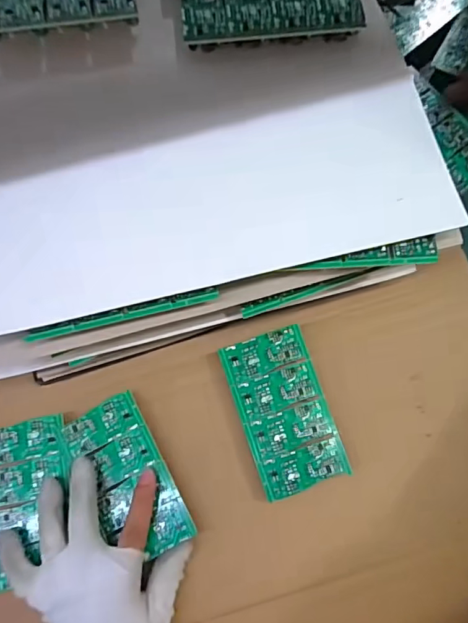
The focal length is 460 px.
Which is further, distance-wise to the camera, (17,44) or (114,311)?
(17,44)

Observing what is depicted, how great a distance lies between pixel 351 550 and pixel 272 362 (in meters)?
0.177

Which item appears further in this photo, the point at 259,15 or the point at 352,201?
the point at 259,15

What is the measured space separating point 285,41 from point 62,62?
17.0 centimetres

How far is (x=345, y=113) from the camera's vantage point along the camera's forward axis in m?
0.361

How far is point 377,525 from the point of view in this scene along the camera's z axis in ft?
1.198

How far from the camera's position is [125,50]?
15.80 inches

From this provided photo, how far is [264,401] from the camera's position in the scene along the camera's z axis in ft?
1.249

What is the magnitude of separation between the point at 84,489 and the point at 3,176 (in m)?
0.239

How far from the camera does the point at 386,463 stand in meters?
0.380

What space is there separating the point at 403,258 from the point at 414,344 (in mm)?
104

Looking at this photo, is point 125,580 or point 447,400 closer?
point 125,580

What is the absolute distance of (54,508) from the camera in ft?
1.177

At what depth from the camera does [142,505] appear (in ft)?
1.170

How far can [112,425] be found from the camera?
390 mm

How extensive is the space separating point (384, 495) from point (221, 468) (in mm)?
144

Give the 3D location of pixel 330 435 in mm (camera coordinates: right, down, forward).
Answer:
(82, 108, 367)

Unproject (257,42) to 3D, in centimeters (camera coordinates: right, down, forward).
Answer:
(2.1, -19.6, 38.5)

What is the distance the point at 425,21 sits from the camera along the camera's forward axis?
0.494 meters

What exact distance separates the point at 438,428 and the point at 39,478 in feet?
1.131

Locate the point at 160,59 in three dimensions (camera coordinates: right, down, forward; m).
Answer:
(-0.054, -0.187, 0.397)
